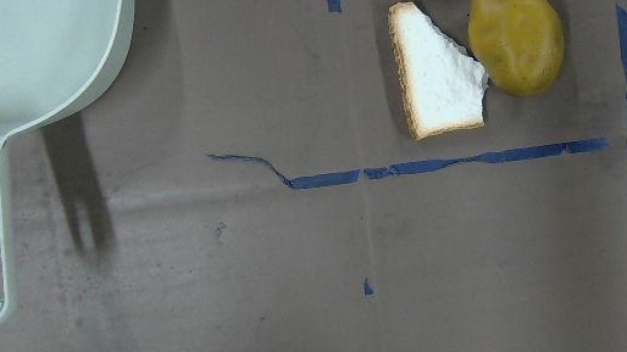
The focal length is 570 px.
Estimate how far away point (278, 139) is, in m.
0.466
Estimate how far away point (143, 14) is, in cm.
45.4
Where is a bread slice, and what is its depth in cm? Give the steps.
Pixel: (443, 82)
Endpoints: (399, 73), (474, 58)
Span in pixels = √((474 - 399)² + (73 - 58)²) = 76 px
Real span ≈ 6.1 cm
Distance = focal length · real span / span in pixels = 570 · 6.1 / 76 = 45.8 cm
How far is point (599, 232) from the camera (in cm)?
48.4
